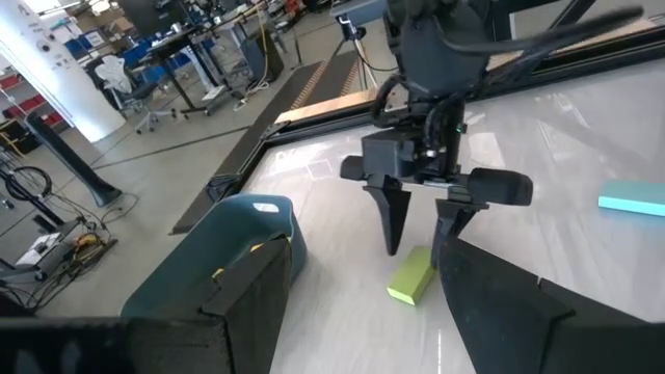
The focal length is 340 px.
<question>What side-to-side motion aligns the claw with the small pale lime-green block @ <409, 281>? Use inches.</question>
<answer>right 2.5</answer>
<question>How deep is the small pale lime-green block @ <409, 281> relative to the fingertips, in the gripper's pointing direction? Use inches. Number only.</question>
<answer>7.6</answer>
